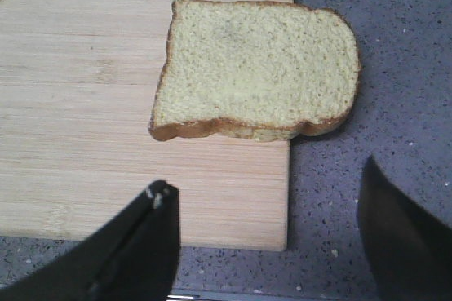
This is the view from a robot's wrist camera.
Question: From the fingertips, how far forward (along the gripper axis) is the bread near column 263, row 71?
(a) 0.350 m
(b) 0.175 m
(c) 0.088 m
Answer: b

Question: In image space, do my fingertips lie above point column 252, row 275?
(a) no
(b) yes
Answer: b

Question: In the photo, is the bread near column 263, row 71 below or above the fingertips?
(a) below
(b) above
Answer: b

